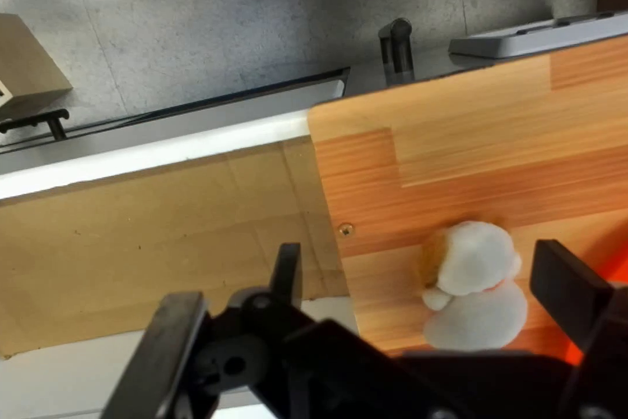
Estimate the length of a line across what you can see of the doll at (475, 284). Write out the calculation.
Actual size: about 4.4 cm
Endpoints: (424, 287), (515, 283)
Size in pixels = sqrt((515 - 424)^2 + (287 - 283)^2) = 91 px
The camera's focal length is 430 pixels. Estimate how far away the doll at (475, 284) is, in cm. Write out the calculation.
Distance = focal length * actual size / size in pixels = 430 * 4.4 / 91 = 20.8 cm
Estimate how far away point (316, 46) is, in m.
0.752
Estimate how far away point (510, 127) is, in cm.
19.3
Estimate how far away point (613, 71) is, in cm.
18.1
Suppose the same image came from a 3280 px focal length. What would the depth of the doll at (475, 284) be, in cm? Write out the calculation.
Distance = focal length * actual size / size in pixels = 3280 * 4.4 / 91 = 158.6 cm
